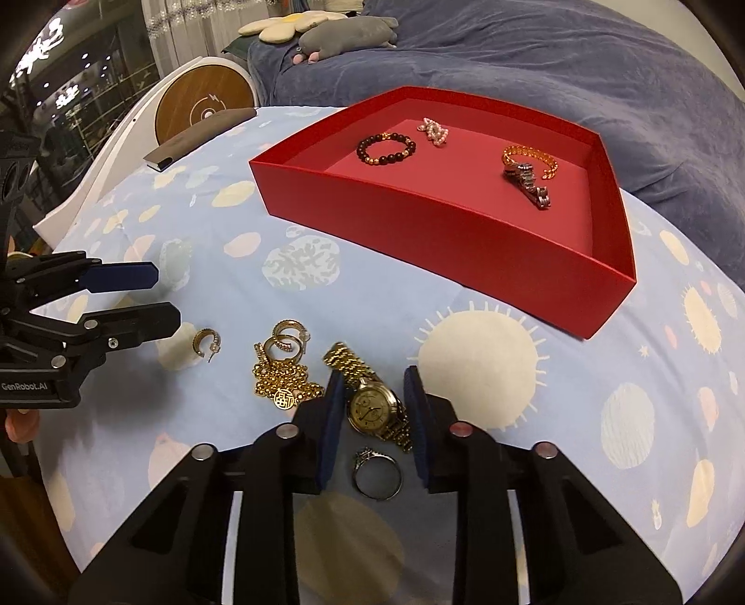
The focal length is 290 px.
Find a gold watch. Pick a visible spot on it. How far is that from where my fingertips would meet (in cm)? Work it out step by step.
Where the fingertips would meet: pixel (375, 381), depth ≈ 12.9 cm
Gold watch: pixel (376, 412), depth ≈ 11.1 cm
Ahead = object depth − fingertip depth = 11.1 − 12.9 = -1.8 cm
Right of the fingertips ≈ 0.0 cm
Down from the fingertips ≈ 0.9 cm
Distance = √(ahead² + right² + down²) = √((-1.8)² + 0.0² + 0.9²) = 2.0 cm
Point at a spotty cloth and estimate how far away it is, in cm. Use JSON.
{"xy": [588, 402], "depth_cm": 10.6}
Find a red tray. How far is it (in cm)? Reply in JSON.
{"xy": [443, 211], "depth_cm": 12.2}
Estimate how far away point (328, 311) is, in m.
0.151
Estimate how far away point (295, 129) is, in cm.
33.0
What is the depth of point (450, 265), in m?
0.146
